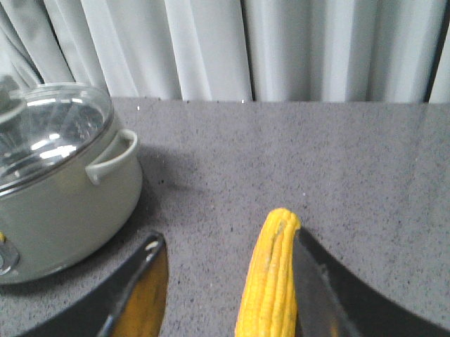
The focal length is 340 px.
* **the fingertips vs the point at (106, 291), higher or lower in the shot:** higher
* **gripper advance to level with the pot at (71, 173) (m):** 0.214
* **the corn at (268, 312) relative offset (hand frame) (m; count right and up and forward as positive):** 0.034, -0.141, 0.120
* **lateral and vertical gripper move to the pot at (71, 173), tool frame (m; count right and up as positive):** -0.149, -0.059
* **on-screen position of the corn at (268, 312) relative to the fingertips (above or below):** below
